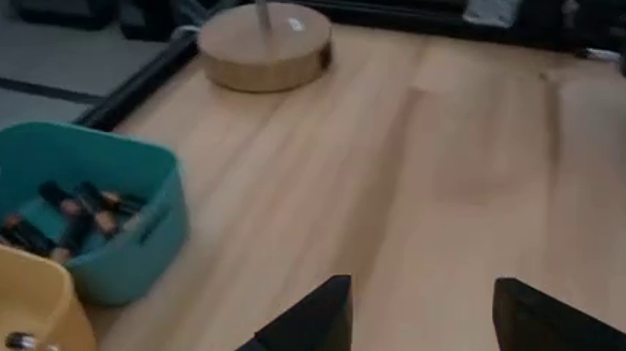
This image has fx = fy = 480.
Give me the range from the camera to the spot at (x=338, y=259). 32.8 cm
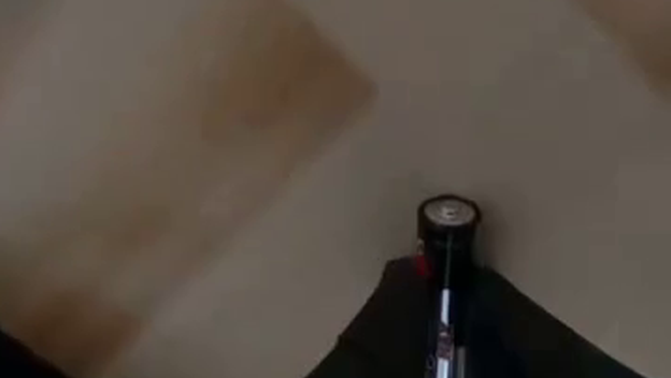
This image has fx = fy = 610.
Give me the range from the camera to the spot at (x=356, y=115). 9.3 cm
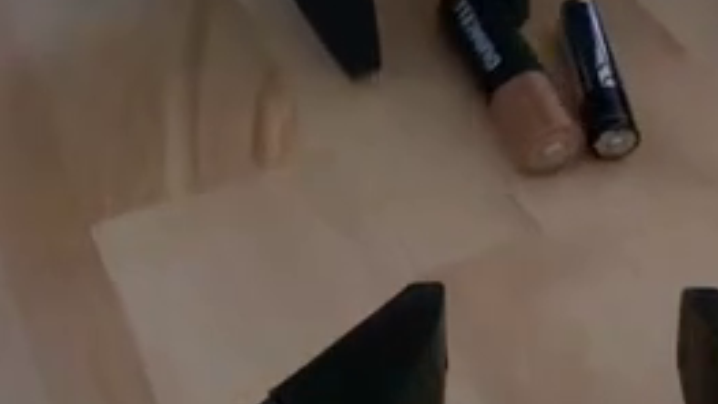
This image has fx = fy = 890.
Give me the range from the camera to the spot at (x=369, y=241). 16.4 cm
